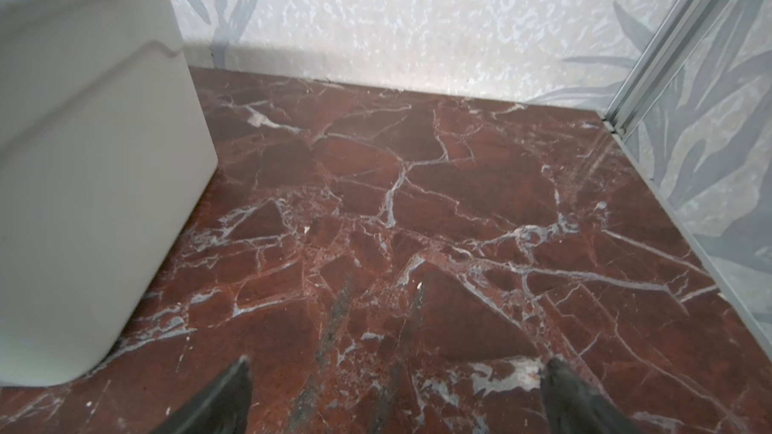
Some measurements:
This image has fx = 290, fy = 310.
Prompt: Looking at the image, is the white bin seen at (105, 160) situated on the gripper's left or right?
Response: Left

